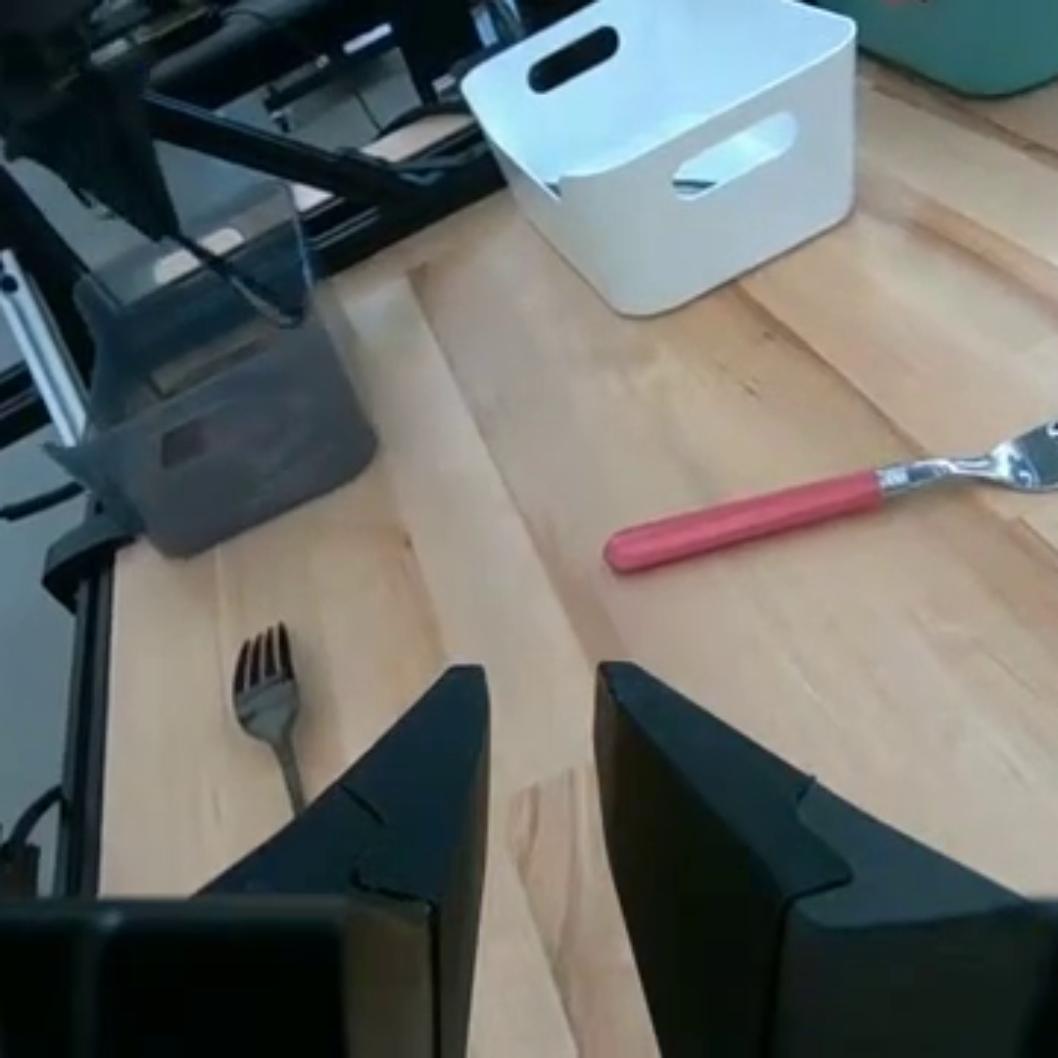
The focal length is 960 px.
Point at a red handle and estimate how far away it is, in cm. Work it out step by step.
Position in the image: (706, 530)
Endpoints: (606, 556), (878, 484)
Size in pixels = sqrt((878 - 606)^2 + (556 - 484)^2) = 281 px
Physical size: about 9.5 cm
Depth = focal length * physical size / size in pixels = 960 * 9.5 / 281 = 32.5 cm
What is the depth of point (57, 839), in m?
0.37
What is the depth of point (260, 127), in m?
0.56
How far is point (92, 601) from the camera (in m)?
0.47
